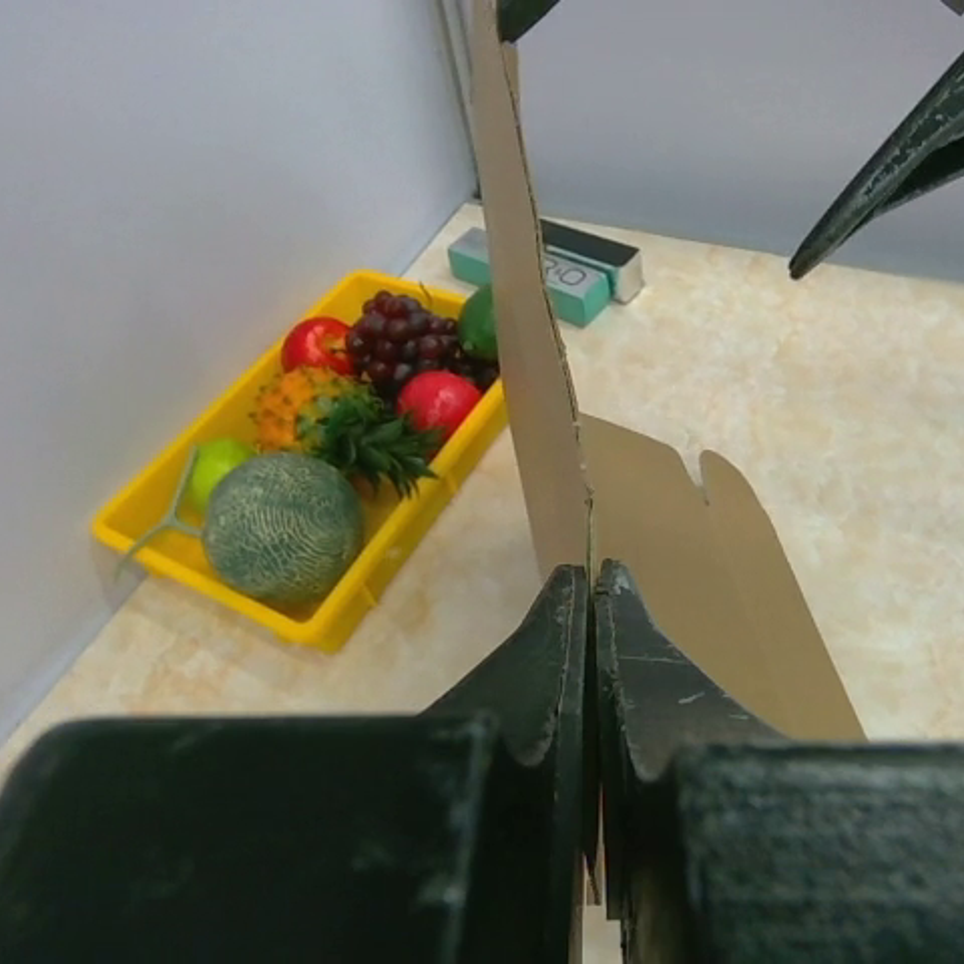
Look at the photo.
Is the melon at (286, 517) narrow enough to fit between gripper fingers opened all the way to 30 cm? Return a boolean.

True

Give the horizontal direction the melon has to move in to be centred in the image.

right

